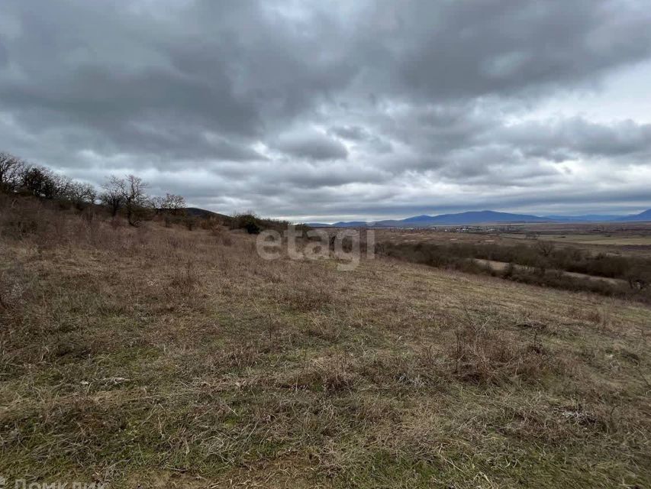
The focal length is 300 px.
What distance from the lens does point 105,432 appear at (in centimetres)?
211

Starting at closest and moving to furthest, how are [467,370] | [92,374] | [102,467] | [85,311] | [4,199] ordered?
[102,467] < [92,374] < [467,370] < [85,311] < [4,199]

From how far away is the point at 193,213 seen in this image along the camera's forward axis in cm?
4282

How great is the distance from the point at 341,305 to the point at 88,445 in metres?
4.54

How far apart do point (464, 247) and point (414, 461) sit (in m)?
46.2

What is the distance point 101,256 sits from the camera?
8.81m

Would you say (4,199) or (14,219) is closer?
(14,219)

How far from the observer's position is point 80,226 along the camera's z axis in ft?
43.7

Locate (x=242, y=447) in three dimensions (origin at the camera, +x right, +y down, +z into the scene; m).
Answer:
(-0.60, 1.45, 2.10)

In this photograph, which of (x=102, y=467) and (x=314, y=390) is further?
(x=314, y=390)

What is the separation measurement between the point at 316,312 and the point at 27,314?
414 cm

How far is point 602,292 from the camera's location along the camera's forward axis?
1083 inches

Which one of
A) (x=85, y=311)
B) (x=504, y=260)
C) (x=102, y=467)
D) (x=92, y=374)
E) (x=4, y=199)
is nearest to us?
(x=102, y=467)

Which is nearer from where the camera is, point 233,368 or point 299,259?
point 233,368

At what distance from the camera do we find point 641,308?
14.9 m

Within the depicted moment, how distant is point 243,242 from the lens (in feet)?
64.5

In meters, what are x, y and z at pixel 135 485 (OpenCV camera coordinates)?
(-1.15, 1.46, 1.75)

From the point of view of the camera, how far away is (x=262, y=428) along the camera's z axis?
228cm

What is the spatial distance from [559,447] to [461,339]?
2.05 metres

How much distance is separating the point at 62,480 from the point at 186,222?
37.6 m

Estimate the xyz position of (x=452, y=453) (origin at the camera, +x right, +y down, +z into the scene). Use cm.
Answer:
(92, 153, 220)

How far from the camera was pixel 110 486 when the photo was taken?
1740mm

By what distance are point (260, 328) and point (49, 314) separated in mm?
2883
